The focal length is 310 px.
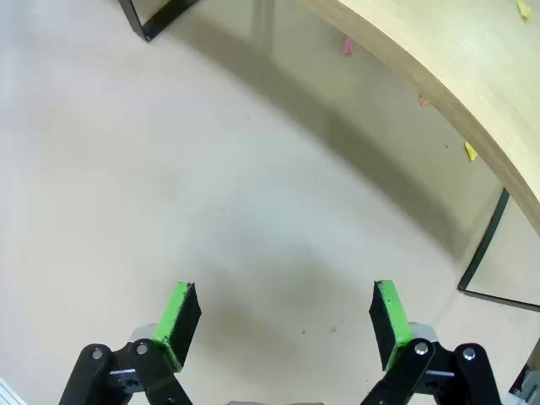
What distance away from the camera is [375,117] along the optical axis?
0.844 ft

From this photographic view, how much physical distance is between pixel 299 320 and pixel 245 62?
0.751 ft

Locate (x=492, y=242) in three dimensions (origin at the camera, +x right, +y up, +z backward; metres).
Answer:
(0.233, -0.035, -0.258)

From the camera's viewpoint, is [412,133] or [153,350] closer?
[153,350]

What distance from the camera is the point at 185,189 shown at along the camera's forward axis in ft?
0.79

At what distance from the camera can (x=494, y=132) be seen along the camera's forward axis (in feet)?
0.30

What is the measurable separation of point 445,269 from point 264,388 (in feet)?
0.66

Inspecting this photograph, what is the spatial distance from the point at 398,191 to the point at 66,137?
0.31 metres

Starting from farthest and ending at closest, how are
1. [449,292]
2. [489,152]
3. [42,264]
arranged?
1. [449,292]
2. [42,264]
3. [489,152]

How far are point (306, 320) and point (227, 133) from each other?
0.17m

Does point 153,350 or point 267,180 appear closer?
point 153,350

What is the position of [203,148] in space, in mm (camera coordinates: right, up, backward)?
(-54, 50, -244)

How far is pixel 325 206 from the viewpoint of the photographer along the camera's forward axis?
24.8 cm

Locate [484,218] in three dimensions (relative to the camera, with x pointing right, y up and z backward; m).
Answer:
(0.222, -0.010, -0.260)

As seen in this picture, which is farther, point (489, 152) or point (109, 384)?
point (489, 152)

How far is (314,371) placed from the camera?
239 mm

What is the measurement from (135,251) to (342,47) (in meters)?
0.27

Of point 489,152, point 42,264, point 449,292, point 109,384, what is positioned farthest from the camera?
point 449,292

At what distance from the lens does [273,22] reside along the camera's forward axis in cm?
25.7

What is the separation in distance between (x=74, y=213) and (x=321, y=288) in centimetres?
22.4

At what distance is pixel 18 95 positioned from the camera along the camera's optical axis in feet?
0.76

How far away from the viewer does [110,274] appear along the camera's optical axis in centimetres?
23.1

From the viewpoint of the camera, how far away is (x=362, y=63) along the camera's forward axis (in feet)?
0.85
